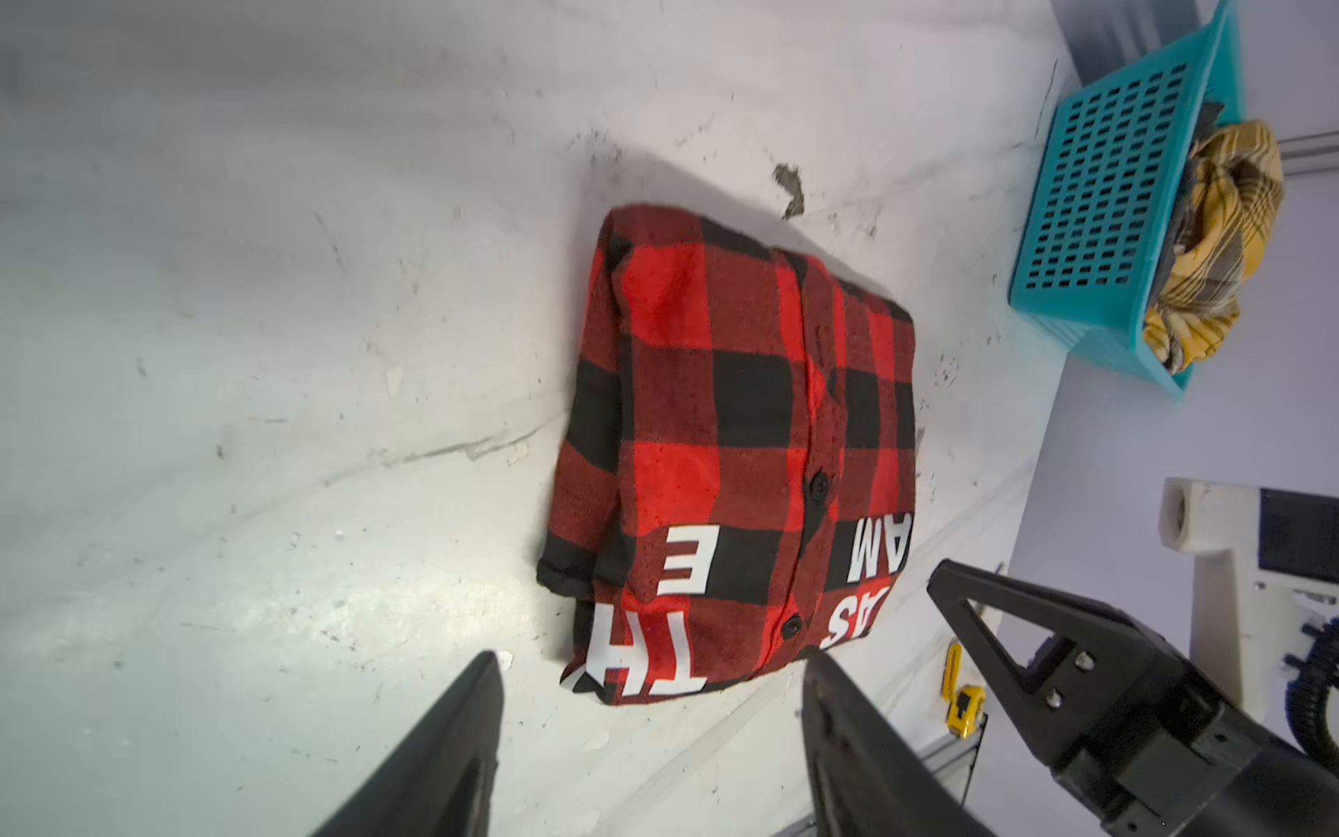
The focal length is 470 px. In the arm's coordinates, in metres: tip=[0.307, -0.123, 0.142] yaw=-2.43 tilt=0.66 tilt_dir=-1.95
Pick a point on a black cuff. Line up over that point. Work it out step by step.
Black cuff: at (565, 572)
Where the gripper would land: (482, 497)
Offset right in the picture ≈ 0.031 m
Offset up in the picture ≈ -0.036 m
Picture right, in the arm's axes = (cos(yaw), sin(yaw)) = (cos(-2.43), sin(-2.43)) = (-0.757, -0.653)
Picture up, in the arm's axes = (-sin(yaw), cos(yaw)) = (0.653, -0.757)
Move = offset right × picture right + offset up × picture up = 0.031 × (-0.757, -0.653) + (-0.036) × (0.653, -0.757) = (-0.047, 0.007) m
Target = tip + move = (0.307, -0.123) + (-0.047, 0.007) = (0.260, -0.116) m
Distance to move = √((-0.047)² + 0.007²) = 0.048 m
Lined up before the move (within 0.02 m)? 0.048 ≥ 0.02, so no
